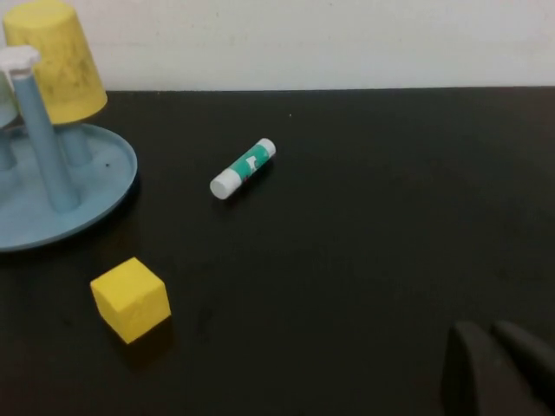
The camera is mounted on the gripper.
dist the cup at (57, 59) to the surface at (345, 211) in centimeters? Approx. 26.3 cm.
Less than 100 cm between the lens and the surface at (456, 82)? Yes.
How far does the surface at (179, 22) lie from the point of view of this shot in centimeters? Approx. 57.4 cm.
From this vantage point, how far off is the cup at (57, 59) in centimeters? Approx. 41.8 cm.
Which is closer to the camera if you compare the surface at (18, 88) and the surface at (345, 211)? The surface at (18, 88).
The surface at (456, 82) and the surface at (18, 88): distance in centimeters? Approx. 48.4 cm.
